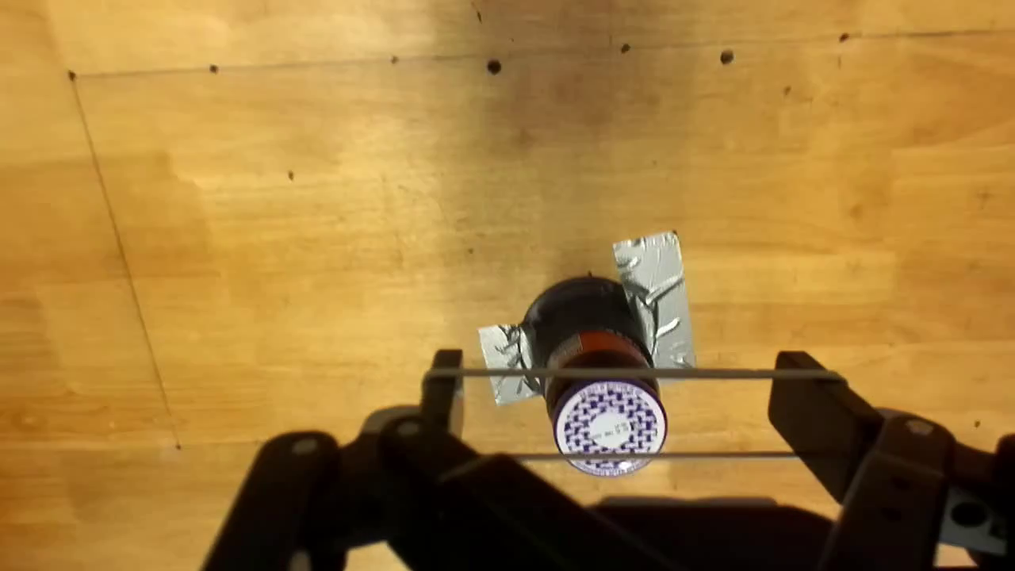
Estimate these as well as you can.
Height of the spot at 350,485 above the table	0.339 m
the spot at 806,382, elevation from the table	0.296 m
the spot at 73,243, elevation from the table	0.000 m
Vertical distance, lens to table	0.426 m
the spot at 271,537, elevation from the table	0.360 m
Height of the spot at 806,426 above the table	0.301 m
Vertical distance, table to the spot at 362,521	0.339 m
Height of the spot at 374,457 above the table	0.331 m
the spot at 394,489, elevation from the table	0.338 m
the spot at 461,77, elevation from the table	0.000 m
